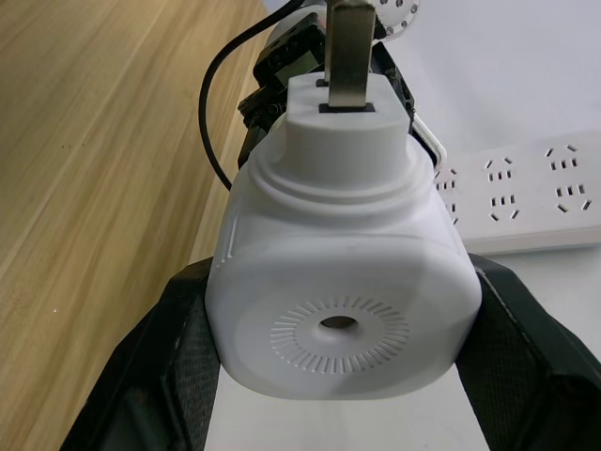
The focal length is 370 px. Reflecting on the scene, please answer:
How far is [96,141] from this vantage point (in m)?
0.275

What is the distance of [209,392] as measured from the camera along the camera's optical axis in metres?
0.075

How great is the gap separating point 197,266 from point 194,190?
0.285m

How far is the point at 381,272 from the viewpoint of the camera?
66 mm

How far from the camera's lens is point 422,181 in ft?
0.228

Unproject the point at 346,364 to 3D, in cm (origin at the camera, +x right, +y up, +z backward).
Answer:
(1.1, -3.2, -8.5)

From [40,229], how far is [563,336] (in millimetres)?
268

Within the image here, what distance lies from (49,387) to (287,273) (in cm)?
23.1

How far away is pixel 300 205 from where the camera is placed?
0.220 feet

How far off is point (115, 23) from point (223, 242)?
0.330 m

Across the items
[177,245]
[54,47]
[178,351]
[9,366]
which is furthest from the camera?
[177,245]

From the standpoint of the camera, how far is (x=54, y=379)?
0.221 m

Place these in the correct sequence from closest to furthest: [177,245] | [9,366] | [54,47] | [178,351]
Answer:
[178,351] → [9,366] → [54,47] → [177,245]

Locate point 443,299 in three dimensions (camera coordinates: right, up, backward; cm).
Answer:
(2.7, -1.4, -6.9)

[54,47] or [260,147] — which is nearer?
[260,147]

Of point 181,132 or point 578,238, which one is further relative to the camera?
point 181,132

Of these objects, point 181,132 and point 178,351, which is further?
point 181,132

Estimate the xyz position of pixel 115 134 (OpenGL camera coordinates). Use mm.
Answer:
(-148, 70, -290)

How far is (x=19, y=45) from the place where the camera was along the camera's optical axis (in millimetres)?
241

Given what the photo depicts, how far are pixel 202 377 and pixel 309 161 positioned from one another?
0.046 m

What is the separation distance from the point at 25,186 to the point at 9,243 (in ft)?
0.123

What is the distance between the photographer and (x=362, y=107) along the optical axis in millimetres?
66

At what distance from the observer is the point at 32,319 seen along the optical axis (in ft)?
0.710
